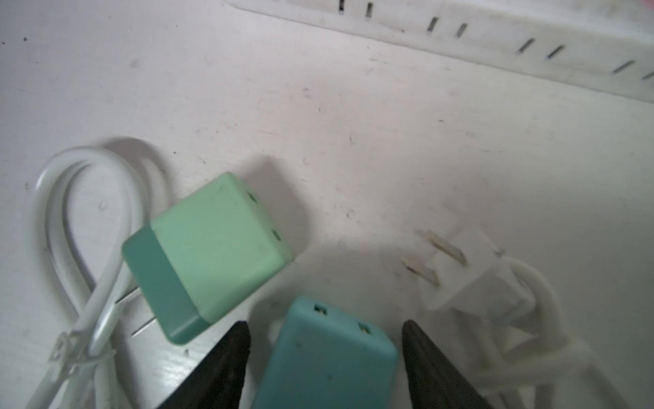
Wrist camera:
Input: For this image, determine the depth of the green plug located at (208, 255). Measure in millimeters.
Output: 78 mm.
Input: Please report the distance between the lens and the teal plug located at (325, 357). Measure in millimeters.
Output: 74 mm.
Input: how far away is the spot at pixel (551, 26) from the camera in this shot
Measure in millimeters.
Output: 94 mm.
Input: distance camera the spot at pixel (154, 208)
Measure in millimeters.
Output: 107 mm.
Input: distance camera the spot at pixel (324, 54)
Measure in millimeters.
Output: 119 mm.
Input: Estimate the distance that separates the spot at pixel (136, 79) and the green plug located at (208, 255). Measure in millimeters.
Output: 102 mm.
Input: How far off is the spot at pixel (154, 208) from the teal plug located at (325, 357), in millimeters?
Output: 97 mm.
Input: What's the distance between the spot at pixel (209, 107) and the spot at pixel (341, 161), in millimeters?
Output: 71 mm.
